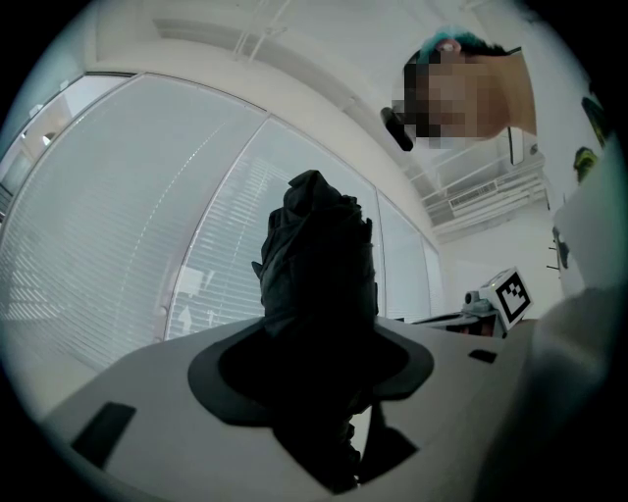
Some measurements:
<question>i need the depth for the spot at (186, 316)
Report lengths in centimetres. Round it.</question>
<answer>35 centimetres</answer>
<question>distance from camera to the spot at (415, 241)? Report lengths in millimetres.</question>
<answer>1683 millimetres</answer>
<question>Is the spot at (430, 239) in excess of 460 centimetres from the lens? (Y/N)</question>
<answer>N</answer>
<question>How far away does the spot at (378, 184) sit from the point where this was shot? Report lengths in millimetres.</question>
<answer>1441 millimetres</answer>
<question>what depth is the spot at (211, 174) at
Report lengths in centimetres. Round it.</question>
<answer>51 centimetres</answer>
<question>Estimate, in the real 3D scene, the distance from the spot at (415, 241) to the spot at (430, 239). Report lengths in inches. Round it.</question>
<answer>40 inches</answer>
